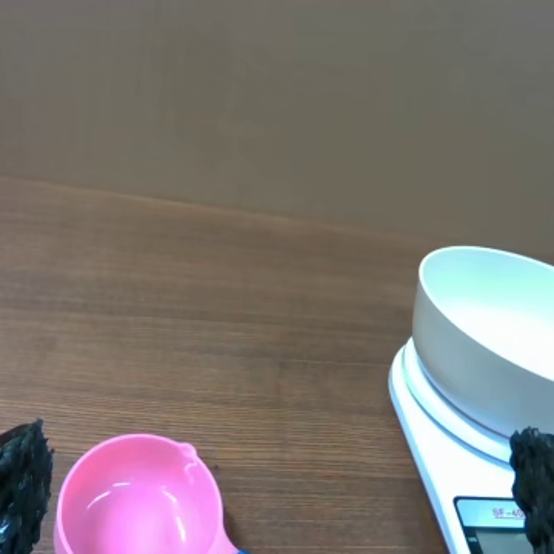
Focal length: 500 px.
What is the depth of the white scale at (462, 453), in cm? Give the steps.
Physical size: about 5.3 cm
Edge pixels: (417, 467), (498, 435)
Apparent size = sqrt((498 - 417)^2 + (467 - 435)^2) = 87 px
Distance from the camera = focal length * physical size / apparent size = 500 * 5.3 / 87 = 30.5 cm
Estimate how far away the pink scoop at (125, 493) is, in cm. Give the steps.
Physical size: about 7.0 cm
Edge pixels: (60, 493), (219, 493)
Apparent size = 219 - 60 = 159 px
Distance from the camera = focal length * physical size / apparent size = 500 * 7.0 / 159 = 22.0 cm
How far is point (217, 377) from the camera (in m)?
0.358
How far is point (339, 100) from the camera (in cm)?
56.8
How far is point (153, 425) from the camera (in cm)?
30.9
